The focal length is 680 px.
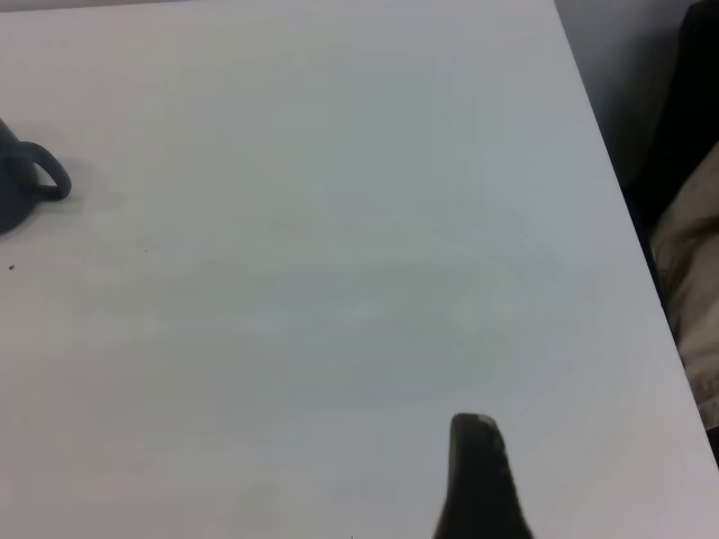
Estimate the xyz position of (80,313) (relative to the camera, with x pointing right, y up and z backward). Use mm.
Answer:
(-210, -30, -528)

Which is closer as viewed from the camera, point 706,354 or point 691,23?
point 706,354

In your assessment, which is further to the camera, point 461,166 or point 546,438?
point 461,166

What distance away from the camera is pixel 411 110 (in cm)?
63.7

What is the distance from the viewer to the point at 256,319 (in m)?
0.524

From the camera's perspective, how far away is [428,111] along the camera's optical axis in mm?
636

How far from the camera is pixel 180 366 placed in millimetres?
504

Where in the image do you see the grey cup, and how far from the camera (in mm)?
(23,180), 550 mm

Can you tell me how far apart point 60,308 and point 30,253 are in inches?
2.45

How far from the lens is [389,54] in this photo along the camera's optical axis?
0.676 metres

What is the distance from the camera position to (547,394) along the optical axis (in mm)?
489

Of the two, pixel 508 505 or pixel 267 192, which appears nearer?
pixel 508 505

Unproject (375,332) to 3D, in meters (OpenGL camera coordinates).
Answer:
(0.017, -0.044, -0.517)

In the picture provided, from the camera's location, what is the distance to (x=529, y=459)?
0.464m

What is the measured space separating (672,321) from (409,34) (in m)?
0.393

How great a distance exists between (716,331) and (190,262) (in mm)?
479

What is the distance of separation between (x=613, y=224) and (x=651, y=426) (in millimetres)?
172

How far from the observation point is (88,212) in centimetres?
57.9
